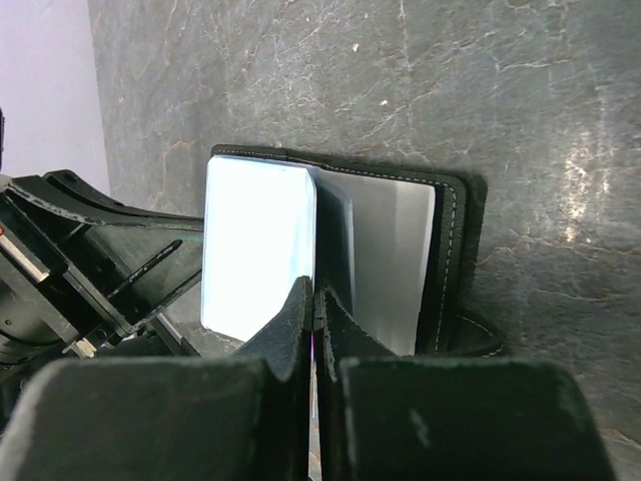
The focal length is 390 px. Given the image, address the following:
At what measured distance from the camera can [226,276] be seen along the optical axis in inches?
7.36

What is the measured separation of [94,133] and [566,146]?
0.65 meters

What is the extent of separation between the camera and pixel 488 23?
10.6cm

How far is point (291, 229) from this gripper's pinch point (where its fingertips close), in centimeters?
2.8

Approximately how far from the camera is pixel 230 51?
8.76 inches

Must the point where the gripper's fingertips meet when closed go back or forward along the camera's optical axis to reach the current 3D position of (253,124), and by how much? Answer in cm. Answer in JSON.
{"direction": "forward", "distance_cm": 6.3}

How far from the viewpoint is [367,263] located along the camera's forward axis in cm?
13.9

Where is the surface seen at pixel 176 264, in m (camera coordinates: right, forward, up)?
(-0.081, 0.223, -0.013)

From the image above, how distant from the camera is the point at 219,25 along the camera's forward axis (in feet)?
0.75

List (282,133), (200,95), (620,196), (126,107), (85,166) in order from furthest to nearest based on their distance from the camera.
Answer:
(85,166) → (126,107) → (200,95) → (282,133) → (620,196)

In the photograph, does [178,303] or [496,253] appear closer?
[496,253]

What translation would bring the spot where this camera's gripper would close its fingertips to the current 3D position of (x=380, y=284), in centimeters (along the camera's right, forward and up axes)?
(2.3, -1.3, 0.3)

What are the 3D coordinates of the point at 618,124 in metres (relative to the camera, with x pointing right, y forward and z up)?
(0.067, 0.087, 0.026)

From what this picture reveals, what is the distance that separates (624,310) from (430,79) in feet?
0.27

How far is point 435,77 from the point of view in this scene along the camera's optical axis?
122mm

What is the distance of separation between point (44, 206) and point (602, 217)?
23.4 cm

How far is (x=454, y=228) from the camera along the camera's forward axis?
121 millimetres

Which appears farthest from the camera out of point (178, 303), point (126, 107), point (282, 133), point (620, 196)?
point (126, 107)

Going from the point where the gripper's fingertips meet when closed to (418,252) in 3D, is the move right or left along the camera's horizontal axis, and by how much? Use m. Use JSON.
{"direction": "right", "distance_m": 0.034}

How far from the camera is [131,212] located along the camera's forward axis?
9.00 inches

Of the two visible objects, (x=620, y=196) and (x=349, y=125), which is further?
(x=349, y=125)

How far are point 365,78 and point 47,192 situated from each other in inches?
6.92

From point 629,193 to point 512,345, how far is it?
0.05m

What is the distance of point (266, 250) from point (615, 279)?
12.2 centimetres

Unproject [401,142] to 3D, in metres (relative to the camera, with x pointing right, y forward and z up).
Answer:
(0.029, 0.136, 0.034)

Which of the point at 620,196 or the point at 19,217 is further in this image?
the point at 19,217

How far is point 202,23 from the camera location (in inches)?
9.66
